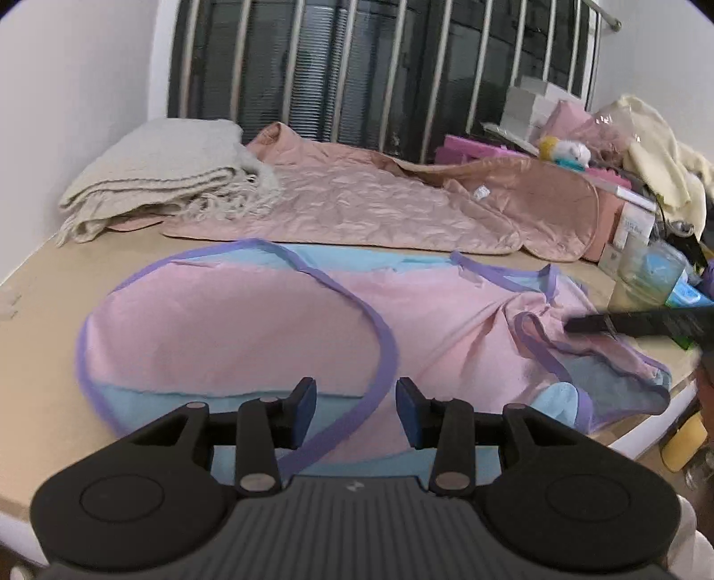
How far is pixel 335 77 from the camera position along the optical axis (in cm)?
72.9

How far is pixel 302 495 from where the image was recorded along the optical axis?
0.182 ft

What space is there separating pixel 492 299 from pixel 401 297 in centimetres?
9.3

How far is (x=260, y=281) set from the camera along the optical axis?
30.7 centimetres

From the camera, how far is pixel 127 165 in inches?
14.46

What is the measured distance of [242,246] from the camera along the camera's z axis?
35.9 cm

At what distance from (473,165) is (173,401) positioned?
0.71 m

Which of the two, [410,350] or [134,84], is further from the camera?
[134,84]

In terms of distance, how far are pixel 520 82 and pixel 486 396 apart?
107.0 centimetres

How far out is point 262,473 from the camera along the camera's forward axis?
2.45 inches

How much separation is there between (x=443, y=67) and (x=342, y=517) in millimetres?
1039

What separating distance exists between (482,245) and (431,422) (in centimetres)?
40.1

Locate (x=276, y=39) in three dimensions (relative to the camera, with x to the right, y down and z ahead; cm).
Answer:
(-20.6, -68.0, 63.6)

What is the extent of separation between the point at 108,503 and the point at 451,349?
0.767 feet

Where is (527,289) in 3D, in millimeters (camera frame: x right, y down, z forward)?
(196, -19, 348)

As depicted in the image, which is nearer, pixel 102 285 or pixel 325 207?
pixel 102 285

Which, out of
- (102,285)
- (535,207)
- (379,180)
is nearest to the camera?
(102,285)

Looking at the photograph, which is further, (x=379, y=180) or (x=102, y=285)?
(x=379, y=180)

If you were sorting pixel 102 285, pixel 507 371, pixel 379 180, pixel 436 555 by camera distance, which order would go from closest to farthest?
pixel 436 555, pixel 507 371, pixel 102 285, pixel 379 180

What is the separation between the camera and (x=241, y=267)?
32.4 centimetres

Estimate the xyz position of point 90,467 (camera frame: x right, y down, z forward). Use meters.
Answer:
(-0.059, 0.036, 0.050)

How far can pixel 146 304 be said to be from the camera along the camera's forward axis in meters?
0.25

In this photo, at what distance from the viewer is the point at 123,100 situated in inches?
20.39
